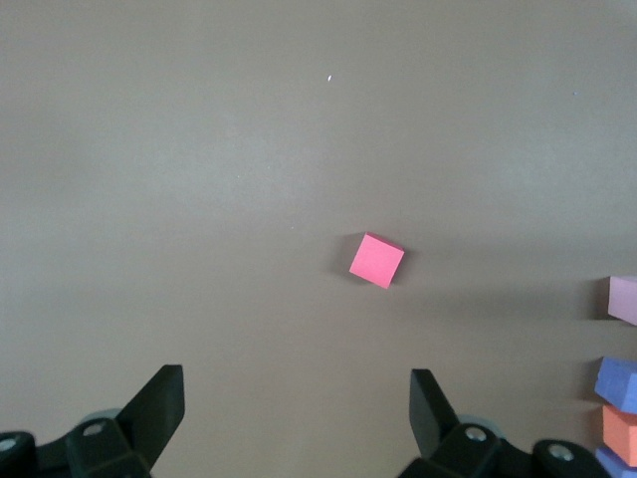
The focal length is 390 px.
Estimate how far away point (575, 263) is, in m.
0.585
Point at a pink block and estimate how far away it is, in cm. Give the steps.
Position in the image: (376, 259)
Endpoints: (367, 280), (386, 240)
Span in pixels = sqrt((386 - 367)**2 + (280 - 240)**2) = 44 px
Actual span ~ 6.3 cm
Distance from the camera = focal length * actual span / span in pixels = 390 * 6.3 / 44 = 55.8 cm
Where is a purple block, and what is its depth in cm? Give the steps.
Position in the image: (615, 385)
Endpoints: (616, 358), (616, 406)
Span in pixels = 406 - 358 = 48 px
Actual span ~ 6.9 cm
Distance from the camera = focal length * actual span / span in pixels = 390 * 6.9 / 48 = 56.1 cm
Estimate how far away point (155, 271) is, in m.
0.647
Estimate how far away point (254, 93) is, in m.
0.602
